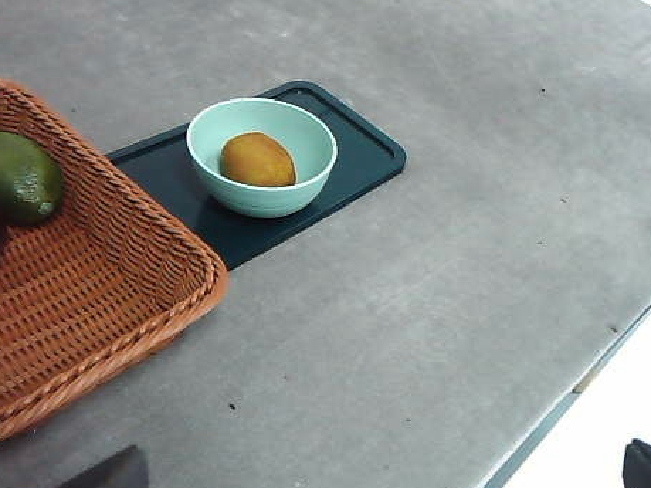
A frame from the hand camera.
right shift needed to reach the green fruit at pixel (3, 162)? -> Nope.
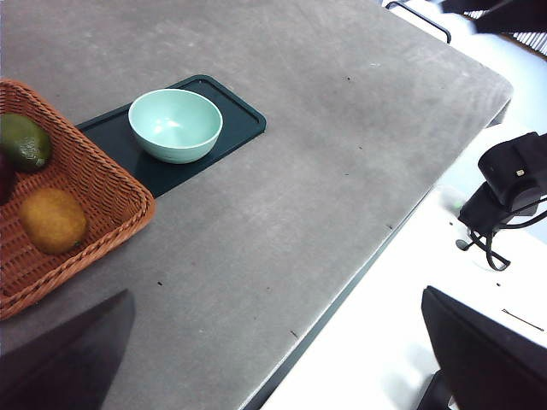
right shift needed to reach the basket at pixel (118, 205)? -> Nope.
